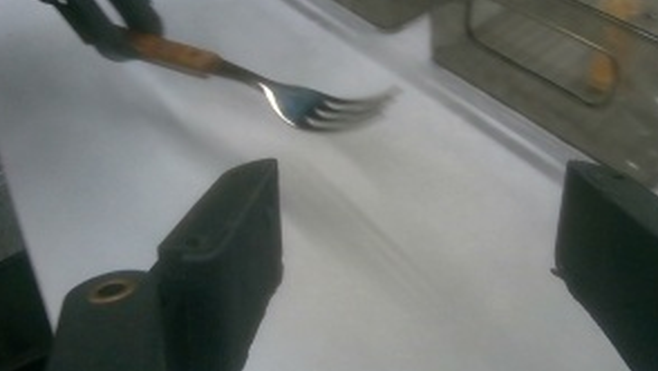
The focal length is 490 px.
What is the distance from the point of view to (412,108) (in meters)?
0.274

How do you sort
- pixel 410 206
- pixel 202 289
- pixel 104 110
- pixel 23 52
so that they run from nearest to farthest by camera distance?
pixel 202 289, pixel 410 206, pixel 104 110, pixel 23 52

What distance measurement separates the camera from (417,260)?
21.4 centimetres

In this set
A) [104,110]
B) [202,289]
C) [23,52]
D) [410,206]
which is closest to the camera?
[202,289]

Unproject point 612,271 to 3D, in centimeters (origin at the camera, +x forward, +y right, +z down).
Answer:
(7.8, 4.8, 1.5)

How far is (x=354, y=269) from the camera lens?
21.7 cm

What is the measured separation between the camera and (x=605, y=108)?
0.671 ft

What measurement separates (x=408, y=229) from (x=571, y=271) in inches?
5.27

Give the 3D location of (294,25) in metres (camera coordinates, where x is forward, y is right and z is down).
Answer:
(0.344, -0.024, -0.114)

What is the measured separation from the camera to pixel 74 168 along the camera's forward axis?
0.284 meters

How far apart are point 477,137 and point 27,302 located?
296mm

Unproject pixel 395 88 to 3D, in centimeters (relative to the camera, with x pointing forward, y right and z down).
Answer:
(28.7, 4.0, -5.8)

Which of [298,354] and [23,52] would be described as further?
[23,52]

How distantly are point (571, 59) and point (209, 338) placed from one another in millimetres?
276

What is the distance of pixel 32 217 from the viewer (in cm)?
26.5

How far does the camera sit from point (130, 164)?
10.97 inches

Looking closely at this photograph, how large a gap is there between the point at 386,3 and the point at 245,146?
0.129m

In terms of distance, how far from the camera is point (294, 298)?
0.212 metres

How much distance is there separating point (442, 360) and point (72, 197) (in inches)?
8.07

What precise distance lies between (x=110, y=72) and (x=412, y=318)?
26.0 centimetres

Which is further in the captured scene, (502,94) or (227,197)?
(502,94)

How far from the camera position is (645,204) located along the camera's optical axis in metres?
0.075
